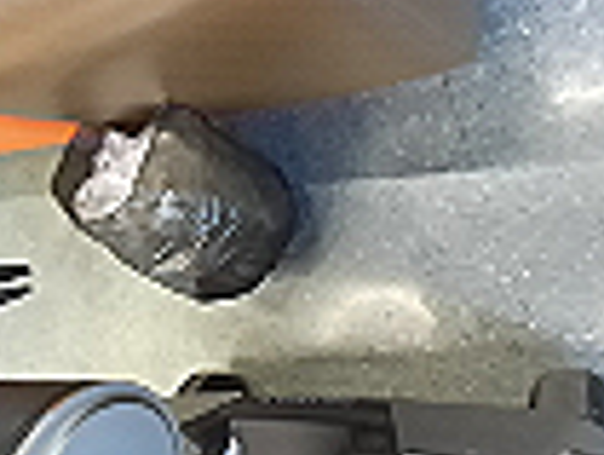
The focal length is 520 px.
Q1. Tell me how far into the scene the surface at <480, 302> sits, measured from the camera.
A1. Roughly 68.7 cm

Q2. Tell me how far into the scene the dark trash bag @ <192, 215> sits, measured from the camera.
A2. Roughly 66.3 cm

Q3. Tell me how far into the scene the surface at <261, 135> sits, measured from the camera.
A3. Roughly 89.4 cm

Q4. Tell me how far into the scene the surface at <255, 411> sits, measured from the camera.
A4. Roughly 66.0 cm

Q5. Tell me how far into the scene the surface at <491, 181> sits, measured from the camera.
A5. Roughly 67.3 cm

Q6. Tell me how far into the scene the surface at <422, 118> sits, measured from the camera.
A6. Roughly 72.3 cm

